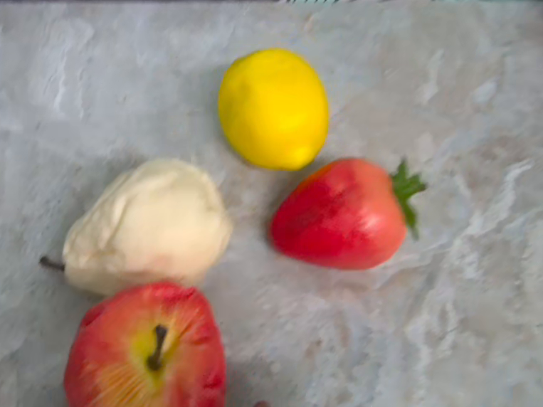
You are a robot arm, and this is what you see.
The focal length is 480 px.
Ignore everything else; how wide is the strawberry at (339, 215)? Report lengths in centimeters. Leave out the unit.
7.3
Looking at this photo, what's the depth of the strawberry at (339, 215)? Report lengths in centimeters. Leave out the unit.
25.3
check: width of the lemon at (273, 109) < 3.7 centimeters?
no
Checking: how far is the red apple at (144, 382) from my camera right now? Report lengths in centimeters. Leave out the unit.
17.2
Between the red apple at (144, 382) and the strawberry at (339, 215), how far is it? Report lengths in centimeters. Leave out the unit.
13.1
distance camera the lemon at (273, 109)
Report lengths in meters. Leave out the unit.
0.286
